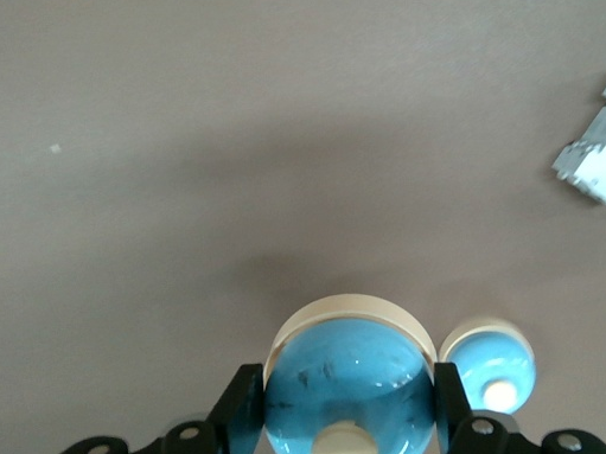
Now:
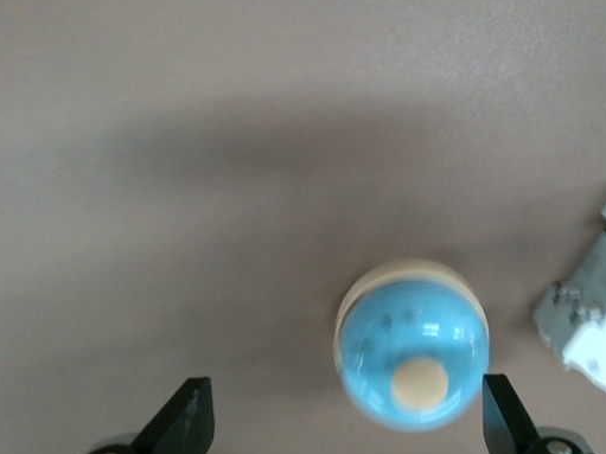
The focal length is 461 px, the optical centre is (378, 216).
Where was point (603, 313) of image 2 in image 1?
[602, 145]
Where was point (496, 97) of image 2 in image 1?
[531, 10]
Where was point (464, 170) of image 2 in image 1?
[509, 61]
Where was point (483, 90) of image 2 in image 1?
[523, 5]
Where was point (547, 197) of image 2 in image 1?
[564, 80]
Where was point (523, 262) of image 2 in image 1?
[548, 128]
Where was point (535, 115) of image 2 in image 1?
[557, 23]
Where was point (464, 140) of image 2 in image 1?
[509, 40]
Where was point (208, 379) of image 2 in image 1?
on the gripper
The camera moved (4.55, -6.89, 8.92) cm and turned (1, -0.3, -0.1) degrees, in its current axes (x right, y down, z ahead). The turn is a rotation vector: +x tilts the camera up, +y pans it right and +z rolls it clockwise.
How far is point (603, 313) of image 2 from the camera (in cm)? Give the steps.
Same point in image 1: (602, 145)
Lens distortion: small
Without the rotation = (602, 145) rotated by (-1, 0.3, 0.1) degrees = (605, 153)
Shift in y = 153 - 313 = -160 px
Pixels from centre = 153 - 216 = -63 px
Depth = (focal length × move down - pixels from centre × move ahead) / shift = (461 × (-6.89) - (-63) × 8.92) / (-160) = (-3176.29 - (-561.96)) / (-160) = -2614.33 / (-160) = 16.3 cm
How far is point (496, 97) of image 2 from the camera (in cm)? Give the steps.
Same point in image 1: (531, 10)
Lens distortion: small
Without the rotation = (531, 10) rotated by (-1, 0.3, 0.1) degrees = (533, 19)
Shift in y = 19 - 97 = -78 px
Pixels from centre = 19 - 216 = -197 px
Depth = (focal length × move down - pixels from centre × move ahead) / shift = (461 × (-6.89) - (-197) × 8.92) / (-78) = (-3176.29 - (-1757.24)) / (-78) = -1419.05 / (-78) = 18.2 cm
